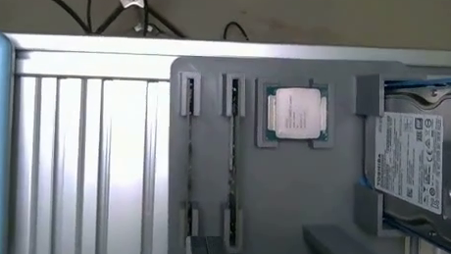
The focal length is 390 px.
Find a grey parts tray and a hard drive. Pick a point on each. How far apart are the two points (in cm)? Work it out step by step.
Grey parts tray: at (293, 183), depth ~ 33.1 cm
Hard drive: at (430, 168), depth ~ 24.6 cm
Gap in the image plane ~ 6.8 cm
Depth gap = 33.1 - 24.6 = 8.5 cm
Straight-line distance = sqrt(gap in the image plane**2 + depth gap**2) = sqrt(6.8**2 + 8.5**2) = 10.9 cm
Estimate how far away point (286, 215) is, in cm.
33.1
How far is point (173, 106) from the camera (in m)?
0.330
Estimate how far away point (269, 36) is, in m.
1.203
